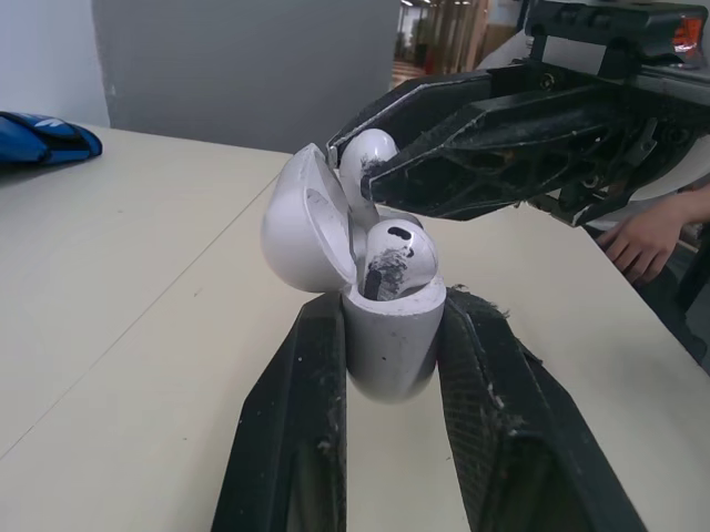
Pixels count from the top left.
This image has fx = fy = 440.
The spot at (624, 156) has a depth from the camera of 12 cm.
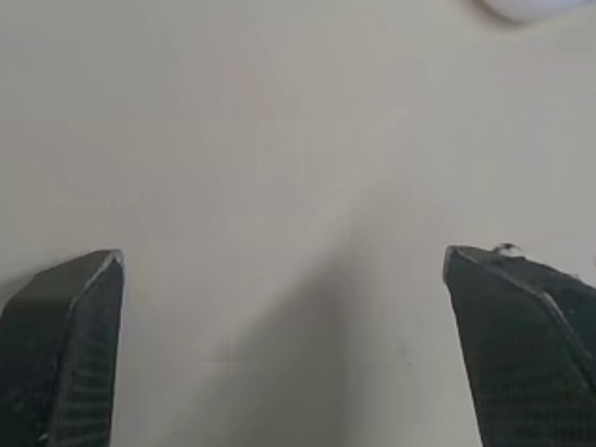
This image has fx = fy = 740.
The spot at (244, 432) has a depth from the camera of 10 cm.
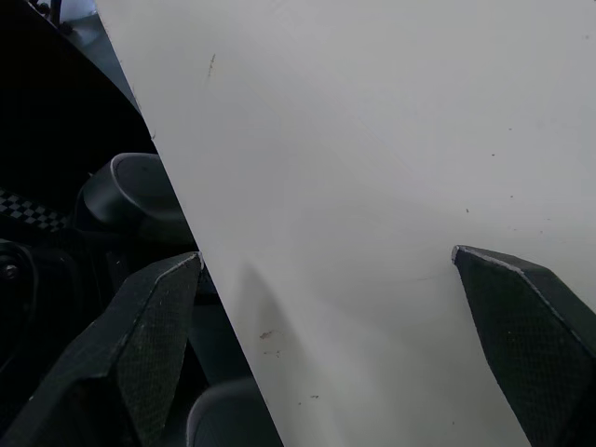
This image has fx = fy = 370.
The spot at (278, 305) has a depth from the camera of 12 cm.
